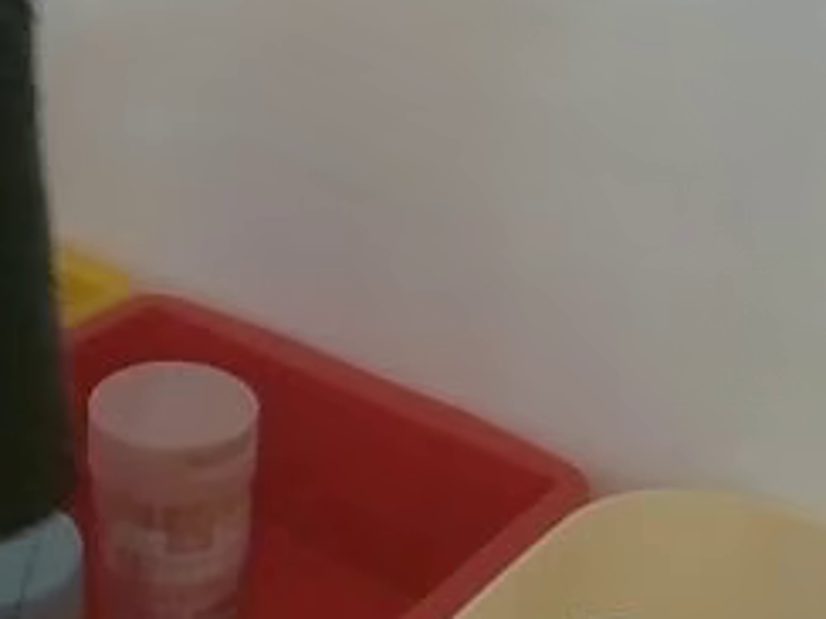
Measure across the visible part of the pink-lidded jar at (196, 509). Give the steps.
Physical size ~ 4.6 cm
Endpoints: (96, 509), (252, 509)
Size in pixels = 252 - 96 = 156 px
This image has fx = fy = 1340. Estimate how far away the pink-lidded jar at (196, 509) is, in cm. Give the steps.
Distance = focal length * physical size / size in pixels = 1340 * 4.6 / 156 = 39.5 cm
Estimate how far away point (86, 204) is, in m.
0.512
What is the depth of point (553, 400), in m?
0.416
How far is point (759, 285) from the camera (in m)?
0.362
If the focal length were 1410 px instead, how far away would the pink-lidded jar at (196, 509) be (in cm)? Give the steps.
Distance = focal length * physical size / size in pixels = 1410 * 4.6 / 156 = 41.6 cm
